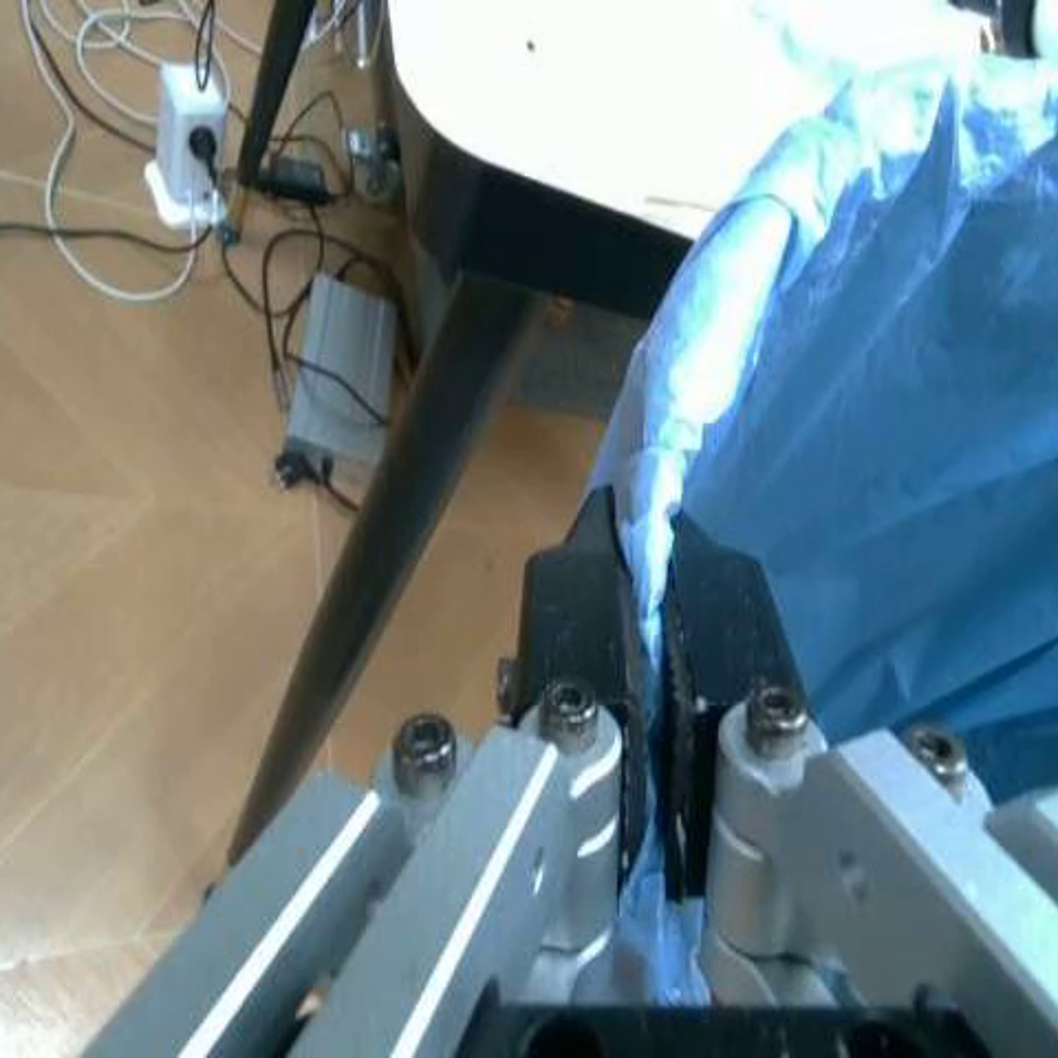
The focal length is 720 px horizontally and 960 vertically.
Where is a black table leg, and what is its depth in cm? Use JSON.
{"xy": [461, 375], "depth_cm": 38.5}
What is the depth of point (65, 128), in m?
1.053
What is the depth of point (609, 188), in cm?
24.3
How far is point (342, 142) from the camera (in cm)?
131.9
